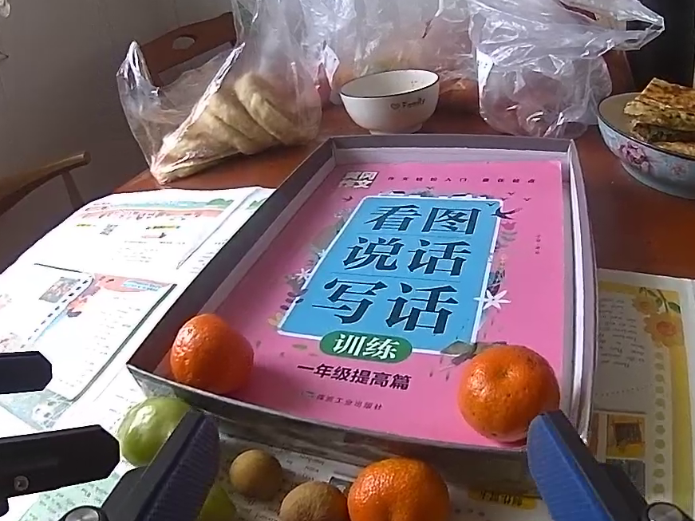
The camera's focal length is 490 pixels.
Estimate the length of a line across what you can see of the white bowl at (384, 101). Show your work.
Actual size ≈ 10.3 cm
Edge pixels: (343, 104), (437, 99)
Size in pixels = √((437 - 343)² + (104 - 99)²) = 94 px
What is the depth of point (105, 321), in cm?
33.5
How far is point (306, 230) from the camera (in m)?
0.373
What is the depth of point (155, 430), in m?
0.200
